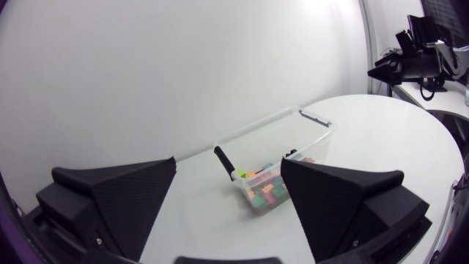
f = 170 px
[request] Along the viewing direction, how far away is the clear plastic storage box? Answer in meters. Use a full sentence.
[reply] By my estimate, the clear plastic storage box is 0.48 m from the camera.
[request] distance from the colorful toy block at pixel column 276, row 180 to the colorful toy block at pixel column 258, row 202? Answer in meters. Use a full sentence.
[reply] A straight line from the colorful toy block at pixel column 276, row 180 to the colorful toy block at pixel column 258, row 202 would be 0.07 m long.
